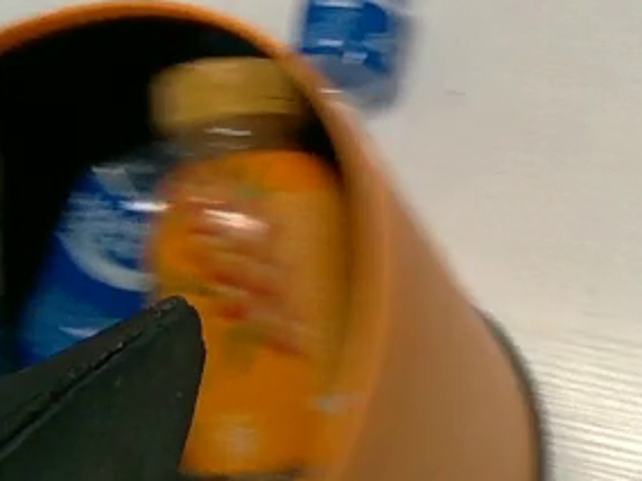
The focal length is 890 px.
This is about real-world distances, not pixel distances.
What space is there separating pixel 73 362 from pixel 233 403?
13.0 cm

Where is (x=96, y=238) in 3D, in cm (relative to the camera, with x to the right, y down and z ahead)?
(-6.9, -0.1, 29.1)

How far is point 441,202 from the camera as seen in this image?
1.749 ft

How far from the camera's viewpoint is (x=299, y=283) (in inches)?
9.73

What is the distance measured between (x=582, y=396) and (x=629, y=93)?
0.622 feet

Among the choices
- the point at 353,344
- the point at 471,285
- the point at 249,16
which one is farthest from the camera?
the point at 249,16

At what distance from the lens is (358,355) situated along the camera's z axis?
227 mm

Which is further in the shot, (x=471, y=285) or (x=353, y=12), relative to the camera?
(x=353, y=12)

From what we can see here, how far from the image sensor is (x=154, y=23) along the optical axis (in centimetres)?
31.6

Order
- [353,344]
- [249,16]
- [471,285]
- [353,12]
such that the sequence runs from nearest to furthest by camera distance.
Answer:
[353,344] < [471,285] < [353,12] < [249,16]

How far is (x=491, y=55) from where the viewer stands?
563 millimetres

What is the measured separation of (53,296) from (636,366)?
0.977ft

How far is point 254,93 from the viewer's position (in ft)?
0.89

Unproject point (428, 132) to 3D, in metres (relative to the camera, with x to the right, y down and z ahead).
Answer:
(0.068, -0.068, 0.556)

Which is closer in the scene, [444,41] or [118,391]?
[118,391]

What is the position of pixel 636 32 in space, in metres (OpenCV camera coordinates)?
(0.198, -0.131, 0.532)

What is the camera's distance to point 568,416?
1.492 feet

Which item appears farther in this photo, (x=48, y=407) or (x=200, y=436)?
(x=200, y=436)

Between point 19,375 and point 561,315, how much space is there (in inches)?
15.80

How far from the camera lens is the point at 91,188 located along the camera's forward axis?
0.30 metres

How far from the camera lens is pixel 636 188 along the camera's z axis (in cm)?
49.1

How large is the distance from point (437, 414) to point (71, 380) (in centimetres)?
18.0

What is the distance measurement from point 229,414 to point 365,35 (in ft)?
1.14
